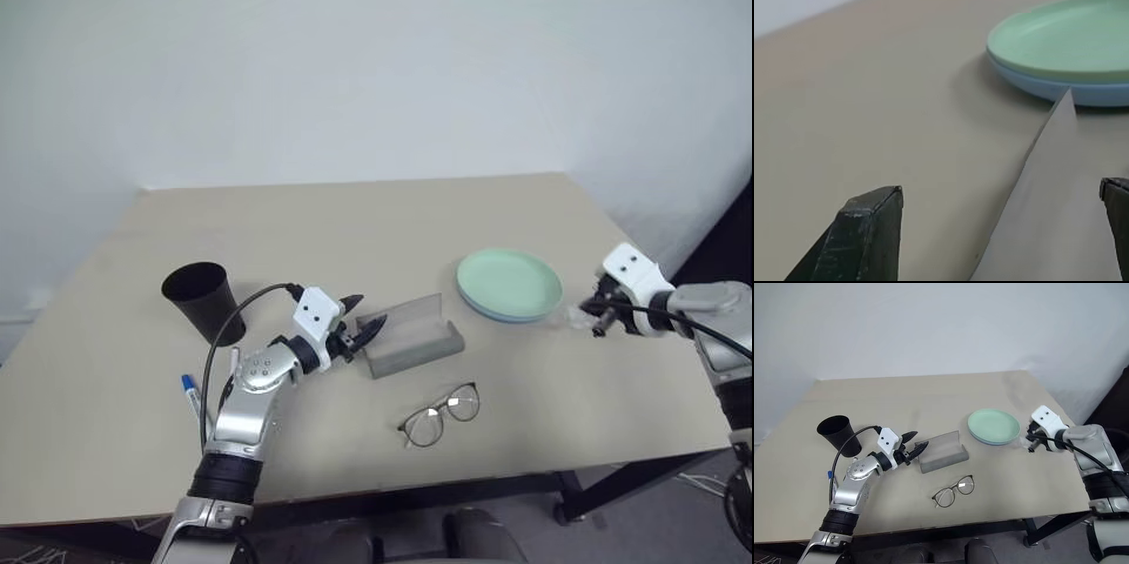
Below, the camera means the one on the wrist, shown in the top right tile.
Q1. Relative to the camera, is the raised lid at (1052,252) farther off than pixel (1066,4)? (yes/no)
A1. no

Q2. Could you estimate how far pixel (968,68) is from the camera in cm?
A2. 40.8cm

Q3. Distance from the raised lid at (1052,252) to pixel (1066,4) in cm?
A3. 30.4cm

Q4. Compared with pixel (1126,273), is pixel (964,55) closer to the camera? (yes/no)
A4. no

